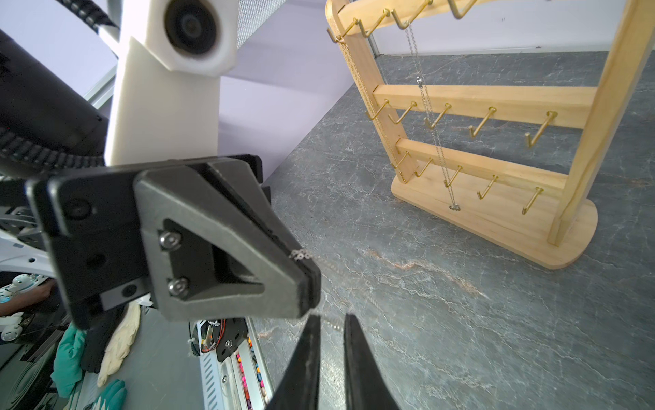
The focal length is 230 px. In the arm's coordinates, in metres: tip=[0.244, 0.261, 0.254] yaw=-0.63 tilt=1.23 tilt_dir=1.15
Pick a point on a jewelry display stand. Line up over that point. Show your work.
Jewelry display stand: at (486, 102)
Where the gripper would land: (330, 330)
Gap right in the image ≈ 0.118 m
Gap up in the image ≈ 0.164 m
Image right, in the arm's axes = (cos(yaw), sin(yaw)) = (cos(-0.63), sin(-0.63)) = (0.808, -0.589)
Image up, in the arm's axes = (-sin(yaw), cos(yaw)) = (0.589, 0.808)
Move = gap right × image right + gap up × image up = 0.118 × (0.808, -0.589) + 0.164 × (0.589, 0.808) = (0.192, 0.063) m
Goal = tip + move = (0.244, 0.261) + (0.192, 0.063) = (0.436, 0.324) m
Distance to move = √(0.192² + 0.063²) = 0.202 m
Lined up before the move (within 0.02 m)? 0.202 ≥ 0.02, so no
